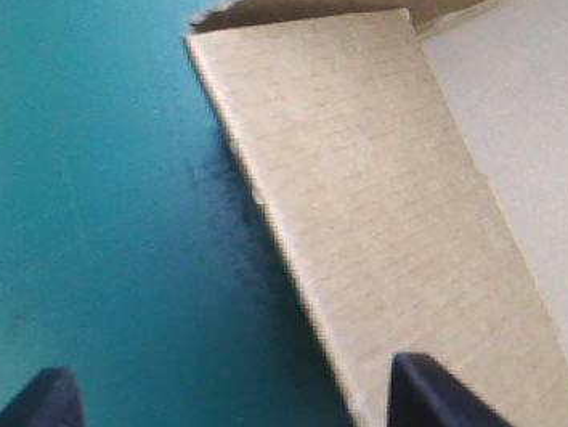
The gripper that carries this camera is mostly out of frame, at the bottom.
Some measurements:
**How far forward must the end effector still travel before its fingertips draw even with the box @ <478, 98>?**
200 millimeters

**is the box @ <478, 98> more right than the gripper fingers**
yes

